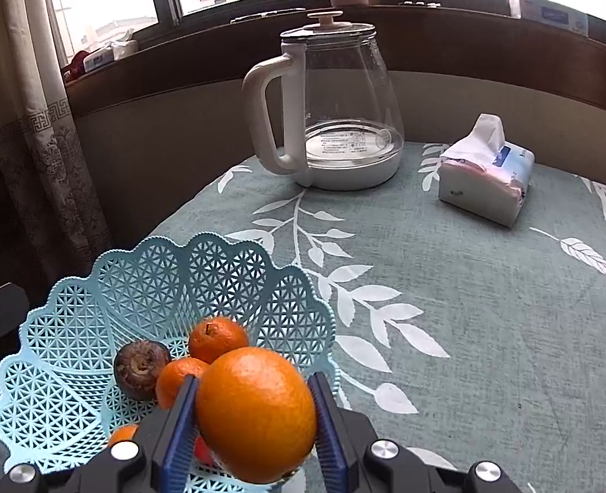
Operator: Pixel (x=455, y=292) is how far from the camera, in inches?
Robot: about 10.2 inches
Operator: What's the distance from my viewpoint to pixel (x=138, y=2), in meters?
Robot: about 0.708 meters
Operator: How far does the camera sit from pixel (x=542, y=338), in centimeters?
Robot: about 21.3 centimeters
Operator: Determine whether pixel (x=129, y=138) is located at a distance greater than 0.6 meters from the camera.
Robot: yes
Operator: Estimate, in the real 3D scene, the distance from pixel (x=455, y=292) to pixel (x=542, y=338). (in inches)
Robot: about 3.2 inches
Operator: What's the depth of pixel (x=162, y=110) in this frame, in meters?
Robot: about 0.717 meters
